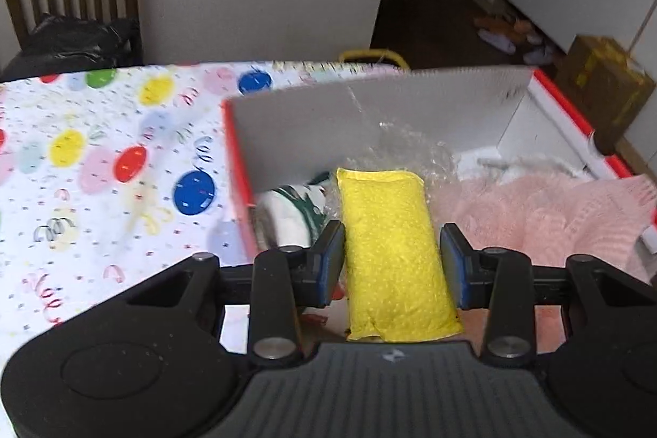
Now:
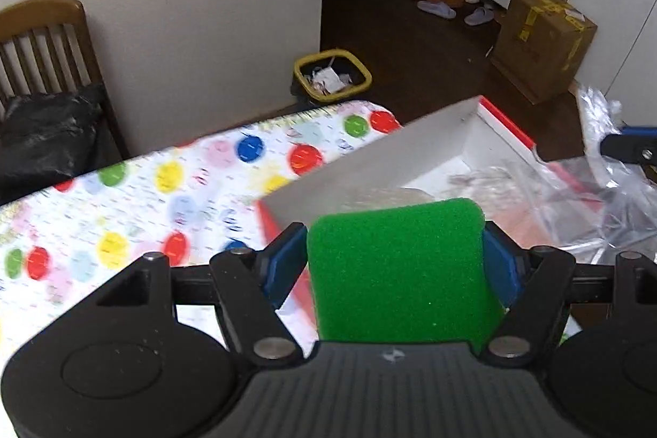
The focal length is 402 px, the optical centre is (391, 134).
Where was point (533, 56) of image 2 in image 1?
[586, 103]
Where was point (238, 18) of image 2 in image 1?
out of view
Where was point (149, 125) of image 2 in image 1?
hidden
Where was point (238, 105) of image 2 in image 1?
hidden
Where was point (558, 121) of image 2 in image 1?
hidden
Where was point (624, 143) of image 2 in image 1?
moved
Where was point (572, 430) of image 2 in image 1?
on the gripper
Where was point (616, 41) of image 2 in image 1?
out of view
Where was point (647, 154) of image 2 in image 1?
moved
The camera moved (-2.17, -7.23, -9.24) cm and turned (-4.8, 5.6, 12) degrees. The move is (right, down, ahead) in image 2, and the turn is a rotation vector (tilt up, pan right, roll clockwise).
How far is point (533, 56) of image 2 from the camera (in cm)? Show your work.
Same point in image 1: (586, 103)
Lens distortion: too large to triangulate
Estimated depth ≈ 176.3 cm
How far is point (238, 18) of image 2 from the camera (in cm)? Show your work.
Same point in image 1: out of view, so can't triangulate
Estimated depth ≈ 112.9 cm
